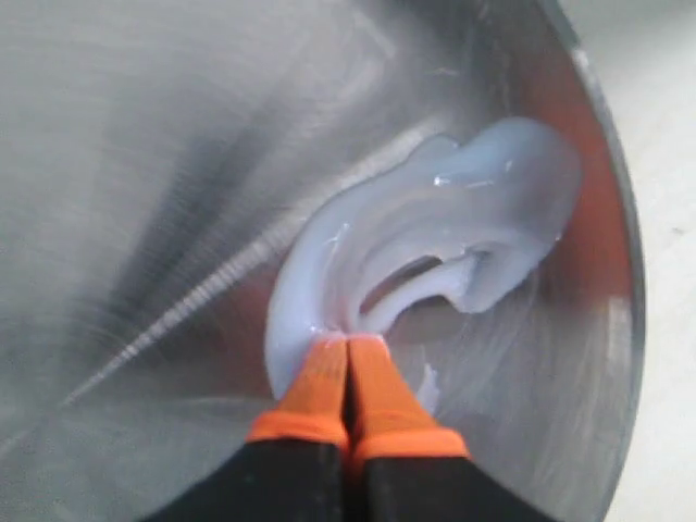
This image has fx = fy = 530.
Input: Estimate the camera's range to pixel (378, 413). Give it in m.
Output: roughly 0.085 m
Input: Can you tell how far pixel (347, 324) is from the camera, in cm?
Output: roughly 11.9 cm
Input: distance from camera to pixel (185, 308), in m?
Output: roughly 0.112 m
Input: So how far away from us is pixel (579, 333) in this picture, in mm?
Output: roughly 130 mm
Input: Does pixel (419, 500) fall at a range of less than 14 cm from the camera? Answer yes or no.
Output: yes
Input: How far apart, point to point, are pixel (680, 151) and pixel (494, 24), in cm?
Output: roughly 5.6 cm
